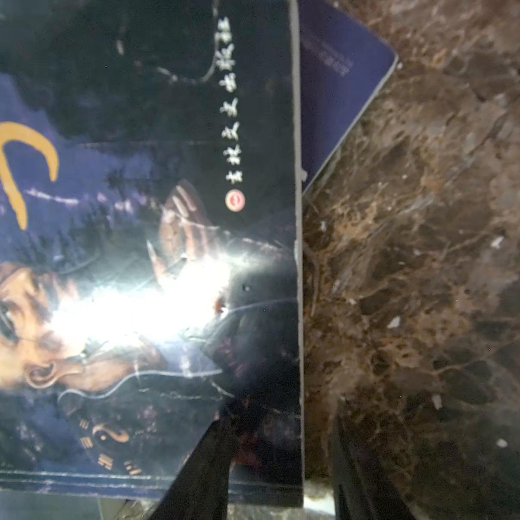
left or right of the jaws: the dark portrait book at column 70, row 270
left
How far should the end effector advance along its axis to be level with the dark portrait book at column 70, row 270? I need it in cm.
1.8cm
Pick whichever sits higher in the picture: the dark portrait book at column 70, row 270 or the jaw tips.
the dark portrait book at column 70, row 270
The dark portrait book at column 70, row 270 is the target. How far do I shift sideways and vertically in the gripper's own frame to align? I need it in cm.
left by 6.2cm, up by 4.8cm
